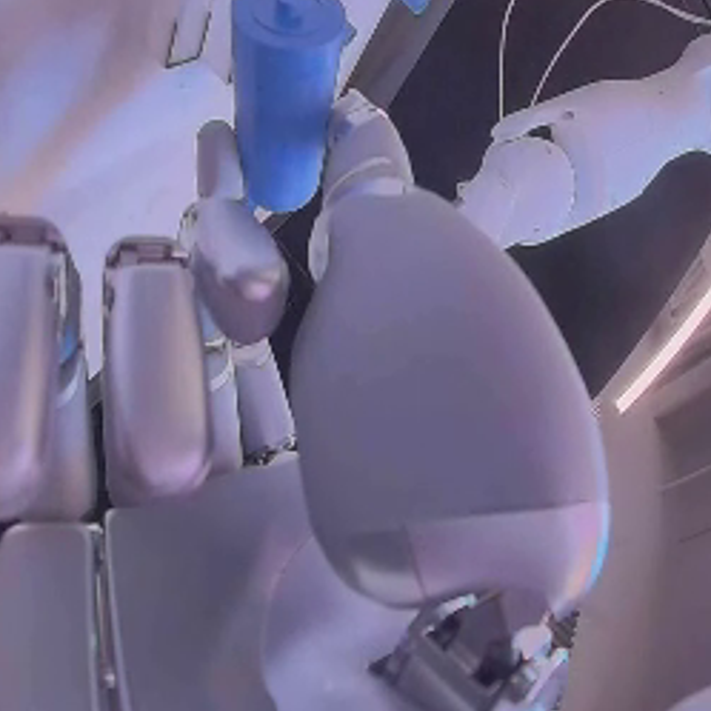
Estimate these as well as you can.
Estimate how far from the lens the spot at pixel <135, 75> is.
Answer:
Looks like 4.6 inches.
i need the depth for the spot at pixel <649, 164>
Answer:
12.2 inches, roughly.
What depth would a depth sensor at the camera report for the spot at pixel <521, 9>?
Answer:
21.5 inches.
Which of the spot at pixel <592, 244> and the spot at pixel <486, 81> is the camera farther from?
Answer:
That's the spot at pixel <592, 244>.
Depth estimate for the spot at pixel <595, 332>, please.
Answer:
Looks like 41.5 inches.
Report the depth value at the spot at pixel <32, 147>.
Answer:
About 3.8 inches from the camera.
